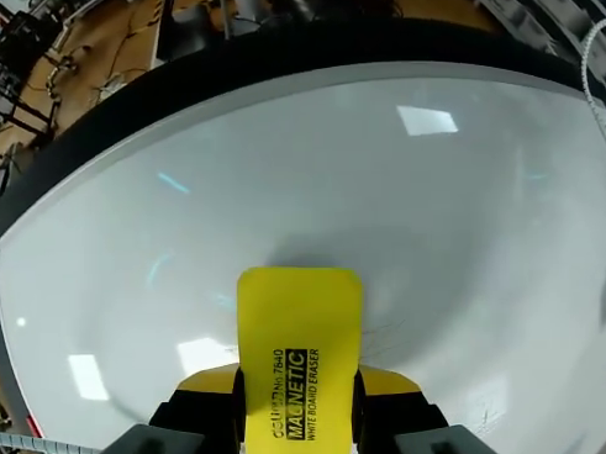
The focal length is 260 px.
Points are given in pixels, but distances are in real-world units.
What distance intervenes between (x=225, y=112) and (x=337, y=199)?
0.083 m

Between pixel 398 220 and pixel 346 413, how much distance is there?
9.3 cm

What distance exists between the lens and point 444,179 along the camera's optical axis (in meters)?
0.128

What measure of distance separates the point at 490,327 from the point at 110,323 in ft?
0.759

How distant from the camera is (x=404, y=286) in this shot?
0.395ft

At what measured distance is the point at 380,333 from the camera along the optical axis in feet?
0.384

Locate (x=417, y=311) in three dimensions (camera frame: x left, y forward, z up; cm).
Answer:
(-5.9, 11.8, -4.2)

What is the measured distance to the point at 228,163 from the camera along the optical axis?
0.133 m

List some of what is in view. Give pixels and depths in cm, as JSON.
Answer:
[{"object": "yellow eraser", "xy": [300, 343], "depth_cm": 8.7}]

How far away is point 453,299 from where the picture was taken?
118mm

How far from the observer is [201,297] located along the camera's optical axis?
123 millimetres

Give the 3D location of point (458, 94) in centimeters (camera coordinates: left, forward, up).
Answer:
(-10.5, 13.8, 9.4)

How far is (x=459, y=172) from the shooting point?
129 mm

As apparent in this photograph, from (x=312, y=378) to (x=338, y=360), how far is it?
0.012 metres

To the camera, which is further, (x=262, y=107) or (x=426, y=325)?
(x=262, y=107)

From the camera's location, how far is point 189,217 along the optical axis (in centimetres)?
13.0
